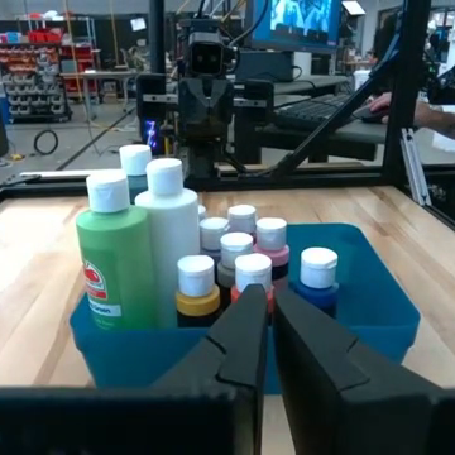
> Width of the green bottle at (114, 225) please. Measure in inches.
2 inches
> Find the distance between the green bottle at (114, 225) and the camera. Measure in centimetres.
27 centimetres
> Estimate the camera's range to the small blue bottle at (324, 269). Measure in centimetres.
30 centimetres
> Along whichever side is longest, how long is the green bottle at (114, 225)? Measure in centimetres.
11 centimetres
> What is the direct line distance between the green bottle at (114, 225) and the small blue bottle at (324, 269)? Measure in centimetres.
15 centimetres
